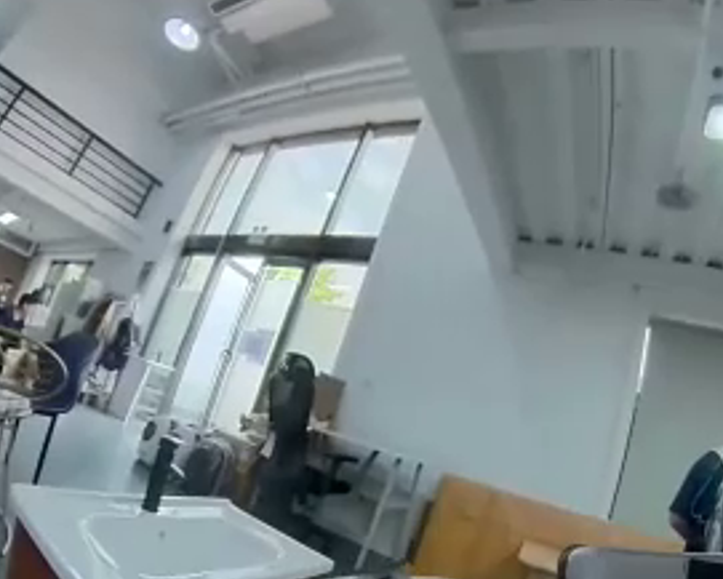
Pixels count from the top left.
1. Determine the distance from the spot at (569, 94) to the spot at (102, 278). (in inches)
279.2in
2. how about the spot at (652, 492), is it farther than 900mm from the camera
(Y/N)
Y
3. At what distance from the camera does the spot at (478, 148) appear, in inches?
88.8in
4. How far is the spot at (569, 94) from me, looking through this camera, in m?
1.980m
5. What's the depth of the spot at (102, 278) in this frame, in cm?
640.2cm
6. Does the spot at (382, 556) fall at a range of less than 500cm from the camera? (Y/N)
Y
